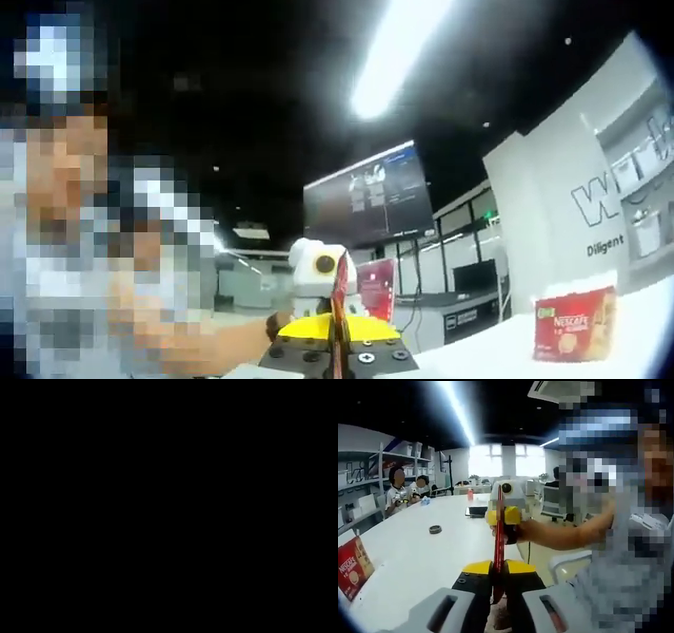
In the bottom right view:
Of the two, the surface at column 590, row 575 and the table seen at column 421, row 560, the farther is the table seen at column 421, row 560.
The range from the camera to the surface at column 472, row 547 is forty-nine centimetres.
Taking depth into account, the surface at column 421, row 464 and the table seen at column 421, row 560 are four hundred five centimetres apart.
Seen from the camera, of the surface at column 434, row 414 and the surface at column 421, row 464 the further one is the surface at column 421, row 464.
